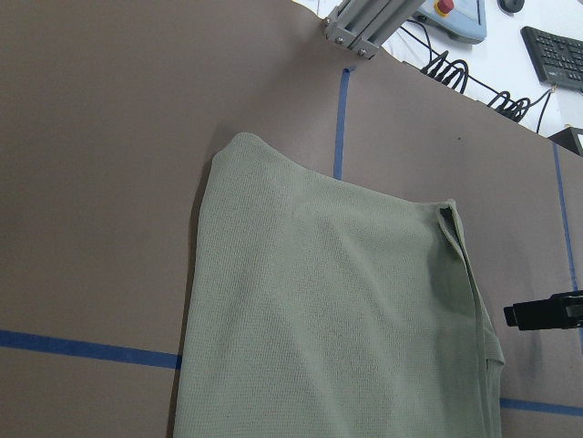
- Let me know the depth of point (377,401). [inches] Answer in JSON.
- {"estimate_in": 15.0}
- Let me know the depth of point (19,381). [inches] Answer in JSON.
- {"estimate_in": 10.6}
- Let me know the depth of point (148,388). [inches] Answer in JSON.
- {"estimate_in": 11.9}
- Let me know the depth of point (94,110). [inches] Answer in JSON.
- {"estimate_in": 13.6}
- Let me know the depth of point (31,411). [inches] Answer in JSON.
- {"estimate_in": 10.5}
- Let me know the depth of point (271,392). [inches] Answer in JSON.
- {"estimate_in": 13.4}
